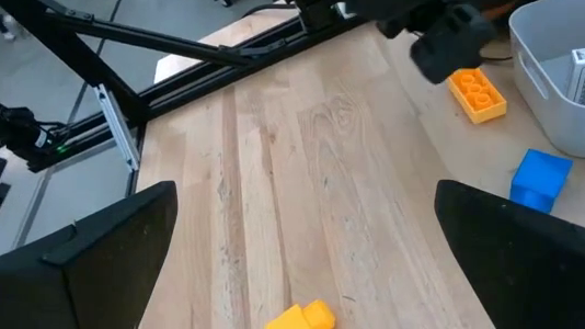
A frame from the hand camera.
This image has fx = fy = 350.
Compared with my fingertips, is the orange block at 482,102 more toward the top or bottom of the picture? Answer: top
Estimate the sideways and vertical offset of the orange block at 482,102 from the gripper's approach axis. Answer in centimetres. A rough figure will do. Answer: 21 right / 4 down
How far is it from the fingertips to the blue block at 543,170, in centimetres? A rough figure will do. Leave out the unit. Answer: 28
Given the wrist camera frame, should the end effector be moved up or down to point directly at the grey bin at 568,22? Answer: up
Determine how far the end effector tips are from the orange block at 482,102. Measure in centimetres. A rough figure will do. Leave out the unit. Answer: 34
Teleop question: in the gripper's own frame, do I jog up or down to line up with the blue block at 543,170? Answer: down
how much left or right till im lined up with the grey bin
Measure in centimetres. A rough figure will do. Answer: 28 right
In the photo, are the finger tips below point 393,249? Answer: no
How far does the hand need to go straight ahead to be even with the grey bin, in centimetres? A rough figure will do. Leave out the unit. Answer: 27
